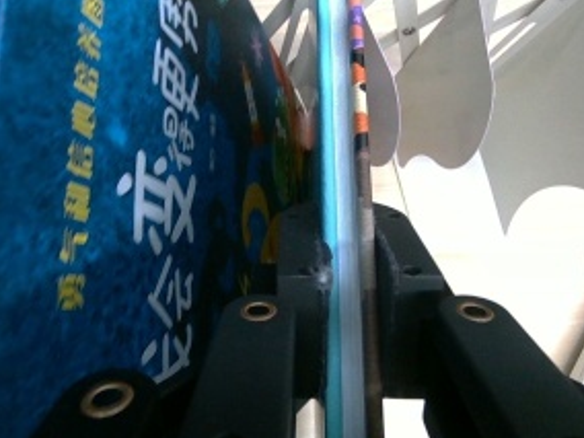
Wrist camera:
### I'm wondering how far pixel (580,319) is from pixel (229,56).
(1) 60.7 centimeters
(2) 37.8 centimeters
2

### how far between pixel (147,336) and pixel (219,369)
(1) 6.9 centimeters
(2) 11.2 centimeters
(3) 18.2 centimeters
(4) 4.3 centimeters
1

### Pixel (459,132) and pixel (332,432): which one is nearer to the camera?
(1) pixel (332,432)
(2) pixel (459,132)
1

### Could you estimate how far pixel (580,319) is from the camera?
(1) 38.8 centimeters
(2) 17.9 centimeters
1

